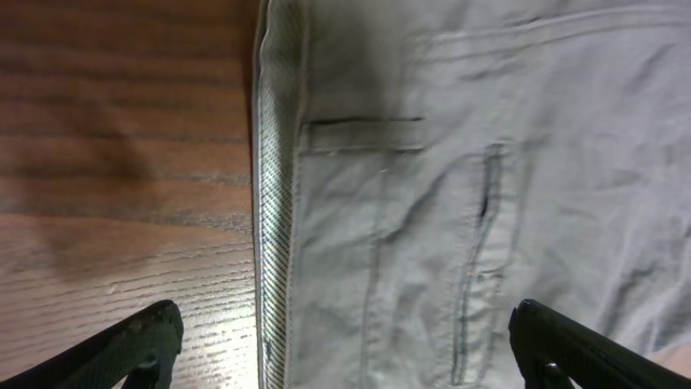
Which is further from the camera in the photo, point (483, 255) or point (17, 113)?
point (483, 255)

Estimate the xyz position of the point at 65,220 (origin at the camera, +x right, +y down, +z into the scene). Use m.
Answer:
(-0.097, 0.009, 0.119)

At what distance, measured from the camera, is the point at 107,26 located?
0.378 feet

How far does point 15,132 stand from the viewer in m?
0.110

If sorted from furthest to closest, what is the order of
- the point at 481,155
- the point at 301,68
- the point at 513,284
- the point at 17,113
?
the point at 513,284
the point at 481,155
the point at 301,68
the point at 17,113

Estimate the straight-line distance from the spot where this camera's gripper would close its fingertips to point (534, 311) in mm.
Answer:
49

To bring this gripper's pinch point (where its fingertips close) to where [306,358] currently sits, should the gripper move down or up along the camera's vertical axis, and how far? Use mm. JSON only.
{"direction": "down", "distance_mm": 44}

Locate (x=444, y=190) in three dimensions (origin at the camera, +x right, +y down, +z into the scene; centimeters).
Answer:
(5.1, -0.3, 18.5)

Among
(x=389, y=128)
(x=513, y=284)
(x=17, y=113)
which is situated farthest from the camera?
(x=513, y=284)

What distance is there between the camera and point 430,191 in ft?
0.596

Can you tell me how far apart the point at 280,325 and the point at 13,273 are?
0.097 m

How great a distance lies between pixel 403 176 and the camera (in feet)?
0.570

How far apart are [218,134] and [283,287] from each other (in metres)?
0.071

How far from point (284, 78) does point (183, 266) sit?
85mm

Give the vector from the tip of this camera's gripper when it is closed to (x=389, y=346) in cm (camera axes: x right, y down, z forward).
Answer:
(2.3, 4.7, 9.2)

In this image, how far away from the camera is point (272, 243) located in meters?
0.151

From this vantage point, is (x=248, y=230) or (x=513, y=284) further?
(x=513, y=284)

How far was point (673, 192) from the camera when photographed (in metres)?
0.279

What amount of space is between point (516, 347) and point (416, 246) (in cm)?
9.0

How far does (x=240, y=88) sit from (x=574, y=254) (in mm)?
236

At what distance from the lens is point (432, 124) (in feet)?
0.577

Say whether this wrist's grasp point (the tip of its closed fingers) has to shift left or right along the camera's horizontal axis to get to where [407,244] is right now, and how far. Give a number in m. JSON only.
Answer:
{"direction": "right", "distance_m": 0.032}

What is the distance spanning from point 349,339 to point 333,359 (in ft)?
0.040

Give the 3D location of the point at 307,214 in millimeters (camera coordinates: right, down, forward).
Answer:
(-18, 8, 156)

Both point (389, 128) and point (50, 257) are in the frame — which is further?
point (389, 128)

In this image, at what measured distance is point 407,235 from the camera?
180mm

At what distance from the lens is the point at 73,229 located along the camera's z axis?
0.120m
